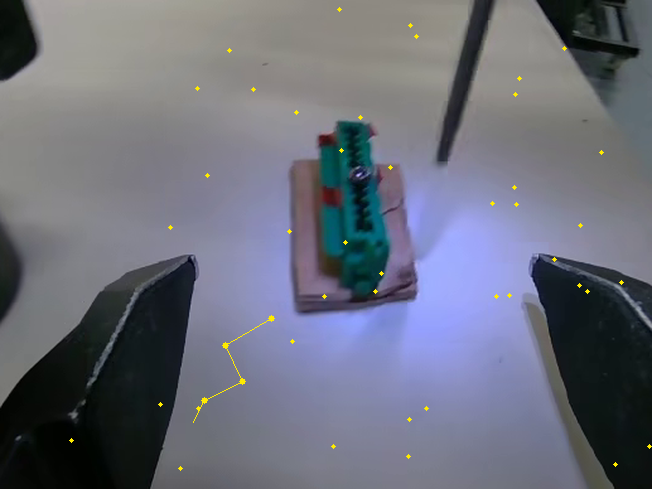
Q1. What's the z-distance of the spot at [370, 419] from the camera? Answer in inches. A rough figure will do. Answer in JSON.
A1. {"value_in": 4}

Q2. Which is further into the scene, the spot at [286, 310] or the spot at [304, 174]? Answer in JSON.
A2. {"value": "spot at [304, 174]"}

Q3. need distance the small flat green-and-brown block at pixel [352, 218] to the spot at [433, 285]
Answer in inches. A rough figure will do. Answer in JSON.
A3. {"value_in": 1}

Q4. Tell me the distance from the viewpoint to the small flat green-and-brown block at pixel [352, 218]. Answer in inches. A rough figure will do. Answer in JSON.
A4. {"value_in": 4}

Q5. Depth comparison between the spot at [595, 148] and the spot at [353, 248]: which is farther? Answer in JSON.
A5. {"value": "spot at [595, 148]"}

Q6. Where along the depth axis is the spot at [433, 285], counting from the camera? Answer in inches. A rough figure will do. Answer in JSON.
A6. {"value_in": 4}

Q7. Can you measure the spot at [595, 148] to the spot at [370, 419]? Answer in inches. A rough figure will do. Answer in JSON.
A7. {"value_in": 4}

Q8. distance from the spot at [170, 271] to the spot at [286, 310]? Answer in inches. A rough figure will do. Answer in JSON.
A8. {"value_in": 1}

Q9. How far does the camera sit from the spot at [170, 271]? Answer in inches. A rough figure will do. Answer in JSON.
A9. {"value_in": 3}

